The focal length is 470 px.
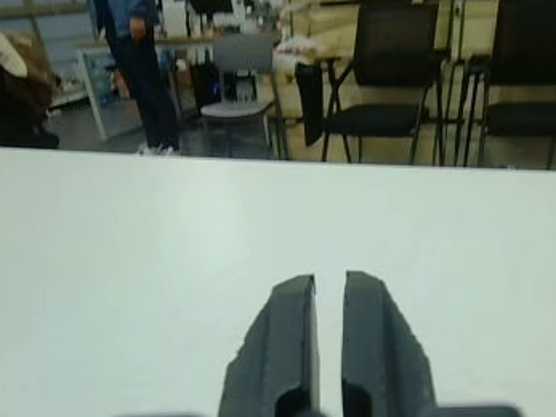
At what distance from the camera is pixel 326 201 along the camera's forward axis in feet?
1.720

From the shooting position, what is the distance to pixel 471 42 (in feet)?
8.112

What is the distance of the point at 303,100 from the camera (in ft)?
8.231

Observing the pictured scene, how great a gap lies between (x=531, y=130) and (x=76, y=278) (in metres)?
2.017

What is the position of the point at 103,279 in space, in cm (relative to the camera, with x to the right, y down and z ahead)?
(-14.4, 6.0, 40.7)

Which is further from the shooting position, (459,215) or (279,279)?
(459,215)

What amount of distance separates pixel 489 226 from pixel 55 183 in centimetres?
55.0

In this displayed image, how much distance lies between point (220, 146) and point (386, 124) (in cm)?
136.9

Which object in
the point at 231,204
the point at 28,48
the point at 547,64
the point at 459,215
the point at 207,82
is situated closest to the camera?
the point at 459,215

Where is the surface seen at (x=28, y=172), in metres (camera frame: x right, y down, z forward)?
(-0.357, -0.047, 0.746)

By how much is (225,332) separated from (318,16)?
2.664 m

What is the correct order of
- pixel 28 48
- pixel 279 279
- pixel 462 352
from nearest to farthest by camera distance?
pixel 462 352 → pixel 279 279 → pixel 28 48

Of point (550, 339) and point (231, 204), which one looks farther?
point (231, 204)

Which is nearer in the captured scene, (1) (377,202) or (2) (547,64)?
(1) (377,202)

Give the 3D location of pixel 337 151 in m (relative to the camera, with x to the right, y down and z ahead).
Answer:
(0.333, -0.311, 2.742)

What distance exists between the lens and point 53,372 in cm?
29.8

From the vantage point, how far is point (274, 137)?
285.2 centimetres

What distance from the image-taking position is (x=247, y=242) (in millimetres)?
446

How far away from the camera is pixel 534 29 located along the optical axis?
214.1 centimetres

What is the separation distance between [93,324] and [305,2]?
274.9cm

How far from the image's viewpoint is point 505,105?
7.365 feet

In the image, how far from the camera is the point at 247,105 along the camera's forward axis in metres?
2.781

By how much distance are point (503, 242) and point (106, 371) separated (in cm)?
32.4
